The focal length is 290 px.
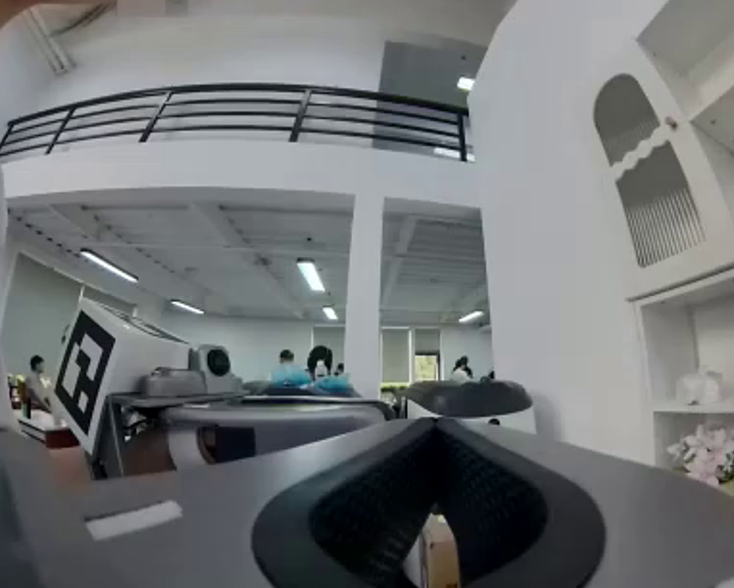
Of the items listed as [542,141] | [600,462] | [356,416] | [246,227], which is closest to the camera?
[600,462]

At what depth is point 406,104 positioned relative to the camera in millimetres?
2534

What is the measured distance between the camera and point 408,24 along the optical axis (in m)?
2.55

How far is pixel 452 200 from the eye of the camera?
6.781 feet

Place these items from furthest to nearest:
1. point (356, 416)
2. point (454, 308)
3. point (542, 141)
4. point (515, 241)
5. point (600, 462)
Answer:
point (454, 308)
point (515, 241)
point (542, 141)
point (356, 416)
point (600, 462)

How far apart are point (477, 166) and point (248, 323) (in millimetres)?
4975

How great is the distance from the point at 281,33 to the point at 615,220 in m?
4.32

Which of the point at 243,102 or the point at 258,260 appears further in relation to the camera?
the point at 258,260

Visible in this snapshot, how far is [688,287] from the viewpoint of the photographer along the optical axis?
0.35 meters

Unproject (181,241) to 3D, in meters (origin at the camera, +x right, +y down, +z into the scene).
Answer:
(-2.359, -0.612, 3.499)

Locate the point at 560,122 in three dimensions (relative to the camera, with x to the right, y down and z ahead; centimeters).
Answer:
(88.8, -82.9, 103.7)

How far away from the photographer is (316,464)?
0.08 metres

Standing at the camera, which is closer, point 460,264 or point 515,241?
point 515,241

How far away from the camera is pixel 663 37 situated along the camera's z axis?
0.32 metres

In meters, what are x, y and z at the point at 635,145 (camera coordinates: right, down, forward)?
(0.623, -0.357, 0.448)

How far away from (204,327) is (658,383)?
256.33 inches

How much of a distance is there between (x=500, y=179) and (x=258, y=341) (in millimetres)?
5092

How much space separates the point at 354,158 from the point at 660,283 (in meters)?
2.15

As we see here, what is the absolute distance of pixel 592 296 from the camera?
2.919 ft

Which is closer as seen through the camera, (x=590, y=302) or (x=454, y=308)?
(x=590, y=302)

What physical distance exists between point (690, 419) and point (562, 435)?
2.524ft

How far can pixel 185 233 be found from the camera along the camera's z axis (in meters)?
3.28

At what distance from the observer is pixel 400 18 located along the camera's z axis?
8.382ft
